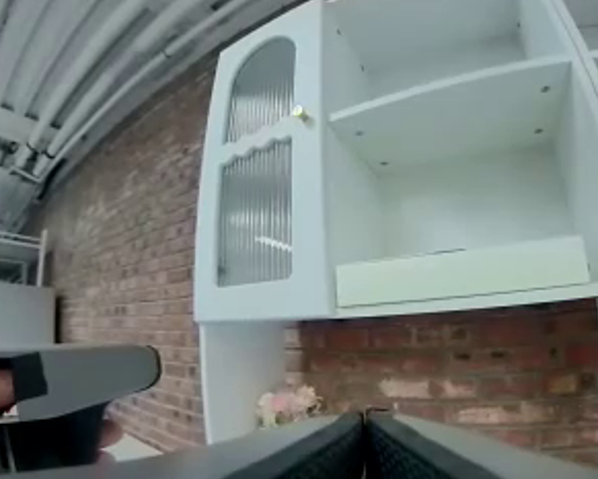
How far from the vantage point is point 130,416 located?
1314 millimetres

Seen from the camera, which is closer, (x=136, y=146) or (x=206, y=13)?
(x=206, y=13)

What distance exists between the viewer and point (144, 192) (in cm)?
153.3

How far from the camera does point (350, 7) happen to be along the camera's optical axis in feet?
1.92

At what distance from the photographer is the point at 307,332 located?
815mm

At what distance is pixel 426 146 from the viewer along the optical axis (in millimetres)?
557

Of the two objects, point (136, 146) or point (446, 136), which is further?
point (136, 146)

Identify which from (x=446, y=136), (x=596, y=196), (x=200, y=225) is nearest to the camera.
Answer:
(x=596, y=196)

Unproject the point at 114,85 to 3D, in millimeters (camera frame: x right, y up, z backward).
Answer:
(-1105, 882, -1657)

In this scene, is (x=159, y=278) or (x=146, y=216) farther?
(x=146, y=216)

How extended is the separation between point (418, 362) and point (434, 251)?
256mm

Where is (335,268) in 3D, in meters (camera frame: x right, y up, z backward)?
(0.053, -0.042, -0.448)

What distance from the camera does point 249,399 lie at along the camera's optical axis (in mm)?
636

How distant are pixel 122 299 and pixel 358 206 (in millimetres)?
1411

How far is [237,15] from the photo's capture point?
1342 millimetres

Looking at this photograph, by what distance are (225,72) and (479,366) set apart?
2.886 feet

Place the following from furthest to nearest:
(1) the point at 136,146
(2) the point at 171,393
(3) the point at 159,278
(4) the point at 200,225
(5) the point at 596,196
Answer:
(1) the point at 136,146
(3) the point at 159,278
(2) the point at 171,393
(4) the point at 200,225
(5) the point at 596,196

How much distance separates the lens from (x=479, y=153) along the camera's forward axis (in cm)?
55.4

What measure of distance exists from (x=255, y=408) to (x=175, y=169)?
110.3cm

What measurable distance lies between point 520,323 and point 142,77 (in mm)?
2004

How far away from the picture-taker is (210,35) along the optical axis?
1.45 m

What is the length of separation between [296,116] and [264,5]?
3.930ft

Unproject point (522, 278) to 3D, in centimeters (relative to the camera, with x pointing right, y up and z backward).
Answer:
(25.3, -4.5, -29.3)
